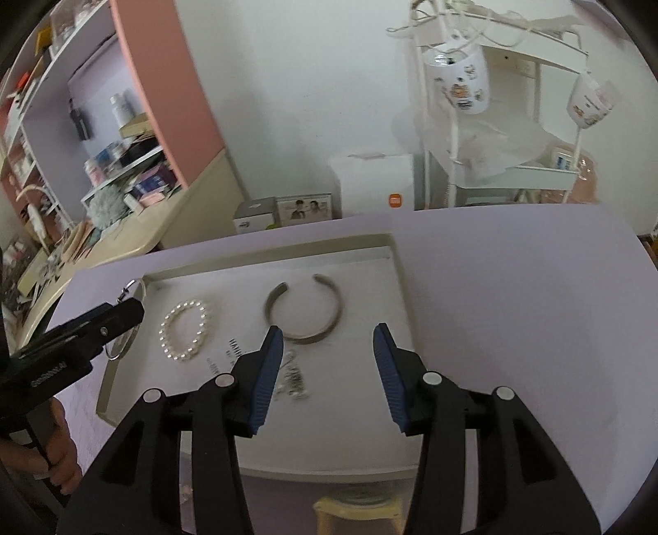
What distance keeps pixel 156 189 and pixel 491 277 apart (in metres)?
0.66

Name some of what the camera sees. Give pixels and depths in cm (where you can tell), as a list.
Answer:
- cuff (306,311): 20.8 cm
- bangle (123,344)
- tray (395,263): 21.0 cm
- small yellow stool (358,510)
- pearl bracelet (185,331)

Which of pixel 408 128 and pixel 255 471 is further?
pixel 408 128

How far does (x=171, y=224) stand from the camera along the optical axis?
438 mm

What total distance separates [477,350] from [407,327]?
0.06 metres

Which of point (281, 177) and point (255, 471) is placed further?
point (281, 177)

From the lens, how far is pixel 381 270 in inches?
8.44

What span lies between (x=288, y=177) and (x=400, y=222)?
0.58 m

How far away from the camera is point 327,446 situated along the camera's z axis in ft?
0.44

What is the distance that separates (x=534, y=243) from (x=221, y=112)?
0.77 metres

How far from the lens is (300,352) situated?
0.18 m

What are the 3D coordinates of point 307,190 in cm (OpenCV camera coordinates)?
(-6.7, -24.8, 79.0)

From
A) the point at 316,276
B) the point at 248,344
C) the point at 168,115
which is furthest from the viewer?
the point at 168,115

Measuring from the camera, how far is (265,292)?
0.752 ft

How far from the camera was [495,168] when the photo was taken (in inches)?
13.09

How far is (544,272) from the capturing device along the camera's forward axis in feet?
0.59

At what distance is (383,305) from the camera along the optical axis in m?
0.20

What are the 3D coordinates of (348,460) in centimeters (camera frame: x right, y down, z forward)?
(1.3, 12.1, 12.5)
